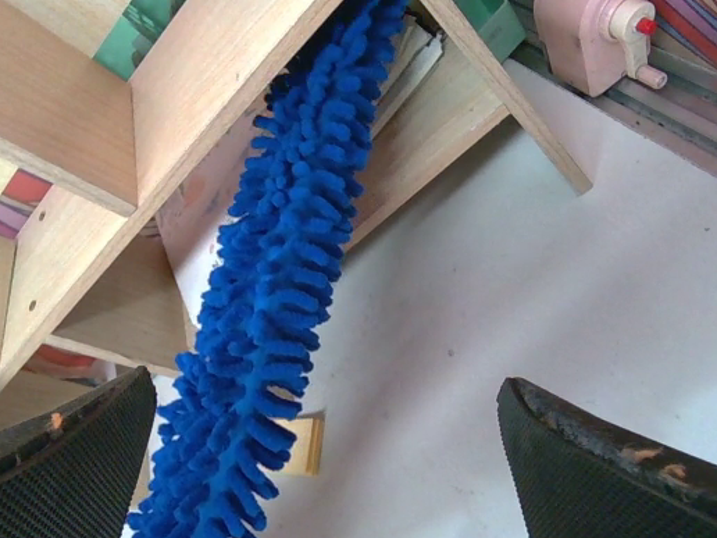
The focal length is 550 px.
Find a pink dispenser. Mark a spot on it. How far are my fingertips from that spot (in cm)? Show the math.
Where the fingertips would meet: pixel (326, 387), depth ≈ 14.9 cm
Pink dispenser: pixel (594, 25), depth ≈ 37.8 cm
Ahead = object depth - fingertip depth = 37.8 - 14.9 = 22.9 cm
Right of the fingertips ≈ 18.3 cm
Down from the fingertips ≈ -22.4 cm
Total distance = √(ahead² + right² + down²) = √(22.9² + 18.3² + (-22.4)²) = 36.9 cm
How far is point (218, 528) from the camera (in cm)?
26.0
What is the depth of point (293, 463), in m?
0.51
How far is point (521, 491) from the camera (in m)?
0.13
